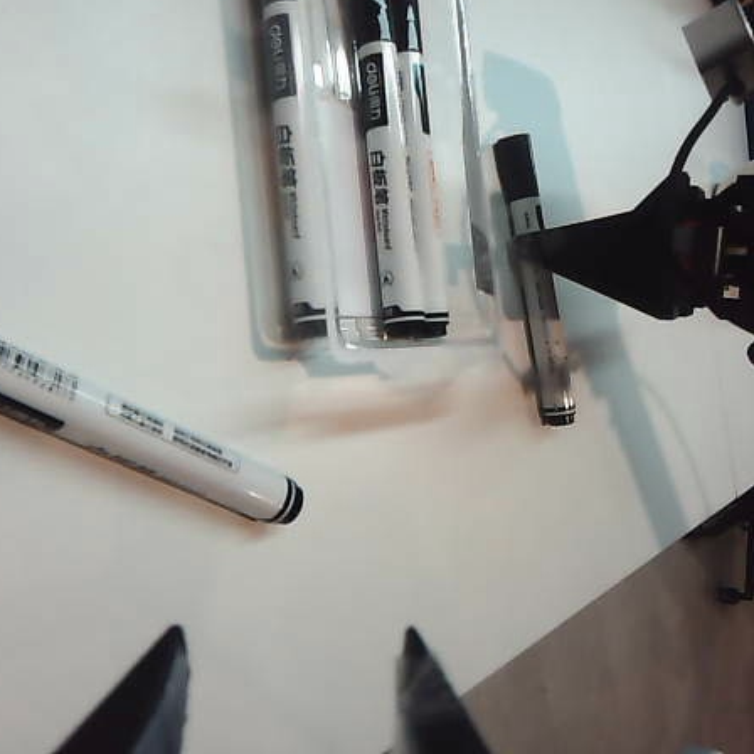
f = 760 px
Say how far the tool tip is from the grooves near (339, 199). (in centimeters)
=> 18.9 centimeters
